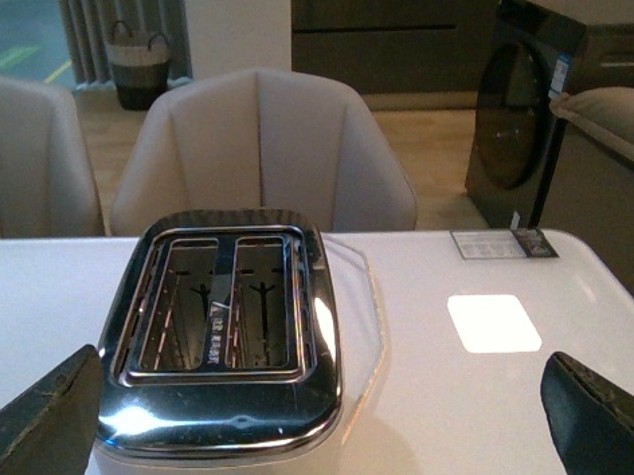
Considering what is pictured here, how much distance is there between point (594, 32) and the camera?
164.1 centimetres

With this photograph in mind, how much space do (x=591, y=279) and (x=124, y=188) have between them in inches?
27.31

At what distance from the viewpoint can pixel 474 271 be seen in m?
0.734

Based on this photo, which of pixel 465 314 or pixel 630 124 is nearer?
pixel 465 314

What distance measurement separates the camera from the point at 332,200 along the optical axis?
94.7 cm

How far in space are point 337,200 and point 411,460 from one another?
1.749 feet

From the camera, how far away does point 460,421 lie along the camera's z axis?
521mm

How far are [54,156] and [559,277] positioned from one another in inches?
31.99

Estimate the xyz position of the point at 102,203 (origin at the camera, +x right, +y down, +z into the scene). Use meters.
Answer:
(-0.381, -0.061, 0.926)

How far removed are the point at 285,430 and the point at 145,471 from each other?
0.248ft

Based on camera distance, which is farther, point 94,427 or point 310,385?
point 310,385

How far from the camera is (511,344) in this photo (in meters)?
0.619

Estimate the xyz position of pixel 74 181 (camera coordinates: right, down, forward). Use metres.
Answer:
(-0.405, -0.094, 0.867)

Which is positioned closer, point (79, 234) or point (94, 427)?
point (94, 427)

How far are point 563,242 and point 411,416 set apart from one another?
41.9 cm

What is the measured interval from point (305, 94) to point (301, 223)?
51.7cm

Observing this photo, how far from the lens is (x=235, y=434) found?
27.3 cm

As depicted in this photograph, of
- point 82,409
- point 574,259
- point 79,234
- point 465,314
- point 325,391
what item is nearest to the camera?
point 82,409

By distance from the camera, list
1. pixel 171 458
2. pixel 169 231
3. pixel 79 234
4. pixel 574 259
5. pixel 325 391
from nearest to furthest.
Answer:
pixel 171 458, pixel 325 391, pixel 169 231, pixel 574 259, pixel 79 234

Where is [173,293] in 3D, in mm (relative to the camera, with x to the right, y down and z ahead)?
(-111, 43, 408)

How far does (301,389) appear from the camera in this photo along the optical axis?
0.298m

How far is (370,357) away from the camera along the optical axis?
0.585 m

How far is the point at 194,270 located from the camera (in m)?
0.430
